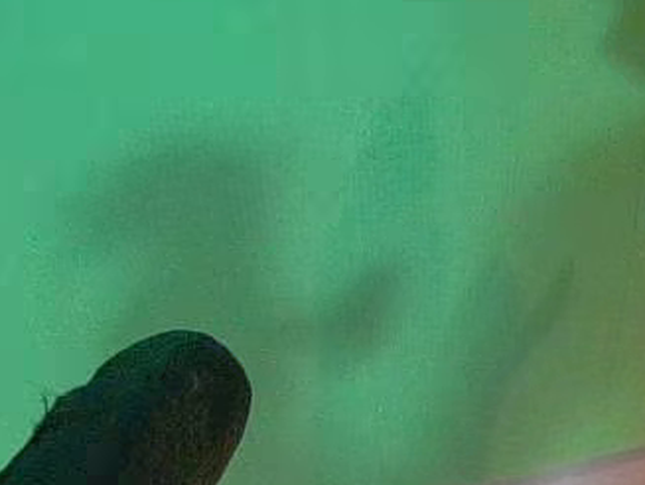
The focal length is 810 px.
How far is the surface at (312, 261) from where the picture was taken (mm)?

303 millimeters

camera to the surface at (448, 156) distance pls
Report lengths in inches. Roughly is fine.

11 inches

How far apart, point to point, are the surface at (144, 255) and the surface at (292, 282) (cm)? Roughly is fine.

5 centimeters

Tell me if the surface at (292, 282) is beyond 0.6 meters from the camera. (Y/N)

N

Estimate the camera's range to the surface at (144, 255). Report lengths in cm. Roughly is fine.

29 centimeters

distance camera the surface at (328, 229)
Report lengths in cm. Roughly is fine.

30 centimeters

